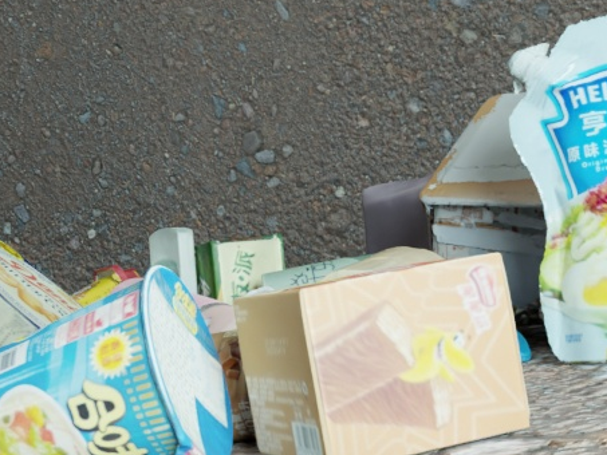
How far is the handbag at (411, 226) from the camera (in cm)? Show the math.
Edges: (363, 201), (535, 270)
Physical size across the line of sight ~ 16.8 cm
Size in pixels = sqrt((535 - 363)**2 + (270 - 201)**2) = 185 px
Focal length ~ 1230 px
Distance = focal length * physical size / size in pixels = 1230 * 16.8 / 185 = 111.7 cm
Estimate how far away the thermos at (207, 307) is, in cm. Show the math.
Edges: (113, 287), (236, 322)
Physical size across the line of sight ~ 9.9 cm
Size in pixels = sqrt((236 - 113)**2 + (322 - 287)**2) = 128 px
Distance = focal length * physical size / size in pixels = 1230 * 9.9 / 128 = 95.1 cm
